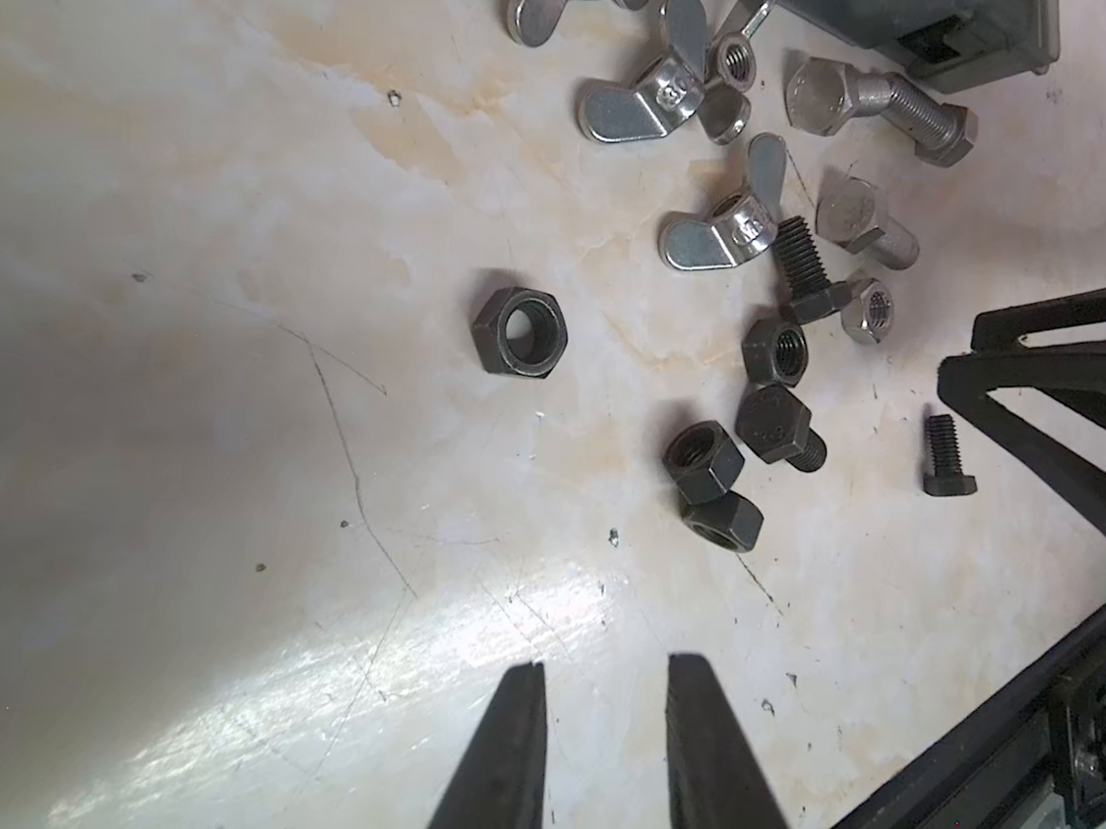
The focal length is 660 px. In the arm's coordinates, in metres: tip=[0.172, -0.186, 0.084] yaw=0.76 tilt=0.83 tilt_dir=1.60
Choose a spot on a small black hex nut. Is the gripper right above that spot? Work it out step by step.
Small black hex nut: at (528, 355)
Where the gripper would land: (415, 597)
Gap right in the image ≈ 0.026 m
Gap up in the image ≈ 0.053 m
Image right, in the arm's axes = (cos(yaw), sin(yaw)) = (cos(0.76), sin(0.76)) = (0.725, 0.689)
Image up, in the arm's axes = (-sin(yaw), cos(yaw)) = (-0.689, 0.725)
Move = gap right · image right + gap up · image up = 0.026 · (0.725, 0.689) + 0.053 · (-0.689, 0.725) = (-0.018, 0.056) m
New position = tip + move = (0.172, -0.186) + (-0.018, 0.056) = (0.154, -0.130) m
Length of the move = √((-0.018)² + 0.056²) = 0.059 m
Lined up (within 0.02 m)? 0.059 ≥ 0.02, so no
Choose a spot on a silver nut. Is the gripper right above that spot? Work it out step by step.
Silver nut: at (870, 314)
Where the gripper would land: (415, 597)
Gap right in the image ≈ 0.180 m
Gap up in the image ≈ 0.075 m
Image right, in the arm's axes = (cos(yaw), sin(yaw)) = (cos(0.76), sin(0.76)) = (0.725, 0.689)
Image up, in the arm's axes = (-sin(yaw), cos(yaw)) = (-0.689, 0.725)
Move = gap right · image right + gap up · image up = 0.180 · (0.725, 0.689) + 0.075 · (-0.689, 0.725) = (0.079, 0.178) m
New position = tip + move = (0.172, -0.186) + (0.079, 0.178) = (0.251, -0.008) m
Length of the move = √(0.079² + 0.178²) = 0.195 m
Lined up (within 0.02 m)? 0.195 ≥ 0.02, so no
